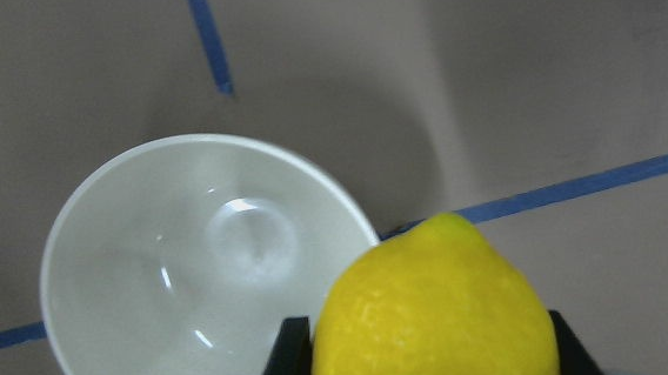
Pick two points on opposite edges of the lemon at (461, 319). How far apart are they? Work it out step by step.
Actual span ≈ 5.6 cm
Opposite edges: (319, 319), (550, 319)
Apparent span = 550 - 319 = 231 px
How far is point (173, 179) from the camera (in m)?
0.268
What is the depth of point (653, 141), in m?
0.281
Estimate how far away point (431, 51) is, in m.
0.278
